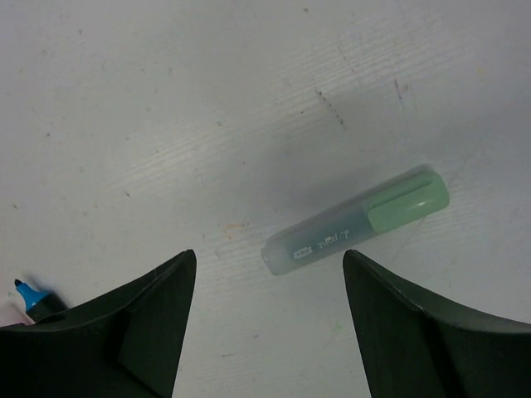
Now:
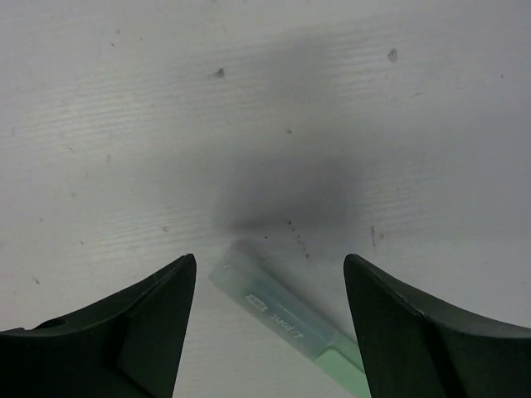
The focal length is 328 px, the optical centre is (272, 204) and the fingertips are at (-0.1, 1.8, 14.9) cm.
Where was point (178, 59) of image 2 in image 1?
out of view
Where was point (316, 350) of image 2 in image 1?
[366, 227]
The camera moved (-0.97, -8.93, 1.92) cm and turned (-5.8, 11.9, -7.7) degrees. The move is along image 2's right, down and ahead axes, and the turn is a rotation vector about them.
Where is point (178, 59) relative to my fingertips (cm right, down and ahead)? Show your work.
Same point in image 1: out of view, so can't triangulate
Depth by eye ≈ 14.5 cm
Right of the camera = (x − centre x) × depth / focal length = (178 − 272) × 14.5 / 328 = -4.2 cm
Down from the camera = (y − centre y) × depth / focal length = (59 − 204) × 14.5 / 328 = -6.4 cm
Offset = (right, down, depth) − fingertips = (-4.2, -6.4, 14.5) − (-0.1, 1.8, 14.9) = (-4.1, -8.2, -0.4) cm
Between the fingers? no
